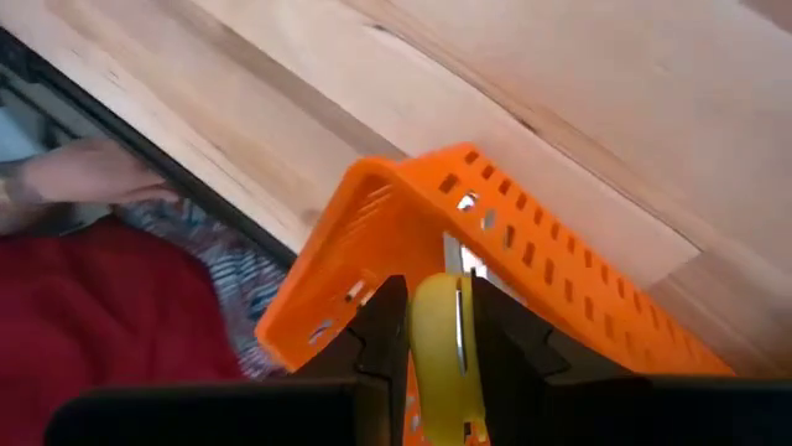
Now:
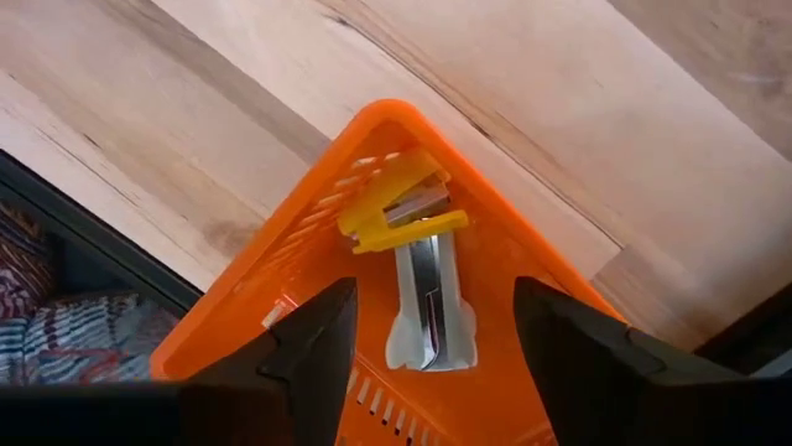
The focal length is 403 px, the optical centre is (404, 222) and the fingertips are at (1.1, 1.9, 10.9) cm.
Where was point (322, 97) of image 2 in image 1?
[373, 102]
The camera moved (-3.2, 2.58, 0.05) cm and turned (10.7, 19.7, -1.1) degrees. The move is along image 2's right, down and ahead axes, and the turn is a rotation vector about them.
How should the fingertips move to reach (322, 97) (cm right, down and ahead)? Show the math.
Same point in image 1: (373, 102)
Lens distortion: small
Without the rotation = (373, 102) rotated by (-10.7, -19.7, 1.1) degrees = (229, 172)
Parallax in x = 229 - 322 = -93 px
Pixels from centre = 229 - 404 = -175 px
Depth = (focal length * move right - pixels from centre * move ahead) / parallax = (403 * (-3.2) - (-175) * 0.05) / (-93) = (-1289.6 - (-8.75)) / (-93) = -1280.85 / (-93) = 13.8 cm
Right of the camera = (x - centre x) * depth / focal length = (322 - 404) * 13.8 / 403 = -2.8 cm
Down from the camera = (y - centre y) * depth / focal length = (97 - 222) * 13.8 / 403 = -4.3 cm
Offset = (right, down, depth) - fingertips = (-2.8, -4.3, 13.8) - (1.1, 1.9, 10.9) = (-3.9, -6.2, 2.9) cm
Between the fingers? no
